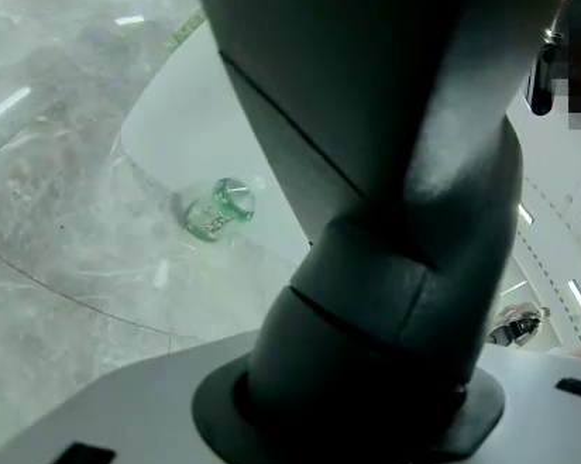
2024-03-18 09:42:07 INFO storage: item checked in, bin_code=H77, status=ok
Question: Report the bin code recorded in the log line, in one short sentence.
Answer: The bin code is H77.

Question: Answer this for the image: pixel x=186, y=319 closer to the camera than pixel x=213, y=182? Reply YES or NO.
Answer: YES

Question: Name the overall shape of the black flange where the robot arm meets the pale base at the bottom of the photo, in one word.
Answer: round

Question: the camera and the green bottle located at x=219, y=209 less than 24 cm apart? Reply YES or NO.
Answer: NO

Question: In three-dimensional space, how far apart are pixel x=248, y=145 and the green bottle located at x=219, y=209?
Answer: 14 cm

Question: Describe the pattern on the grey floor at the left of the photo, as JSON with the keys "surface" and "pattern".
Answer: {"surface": "floor", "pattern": "marbled"}

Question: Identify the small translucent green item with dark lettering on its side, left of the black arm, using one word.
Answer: bottle

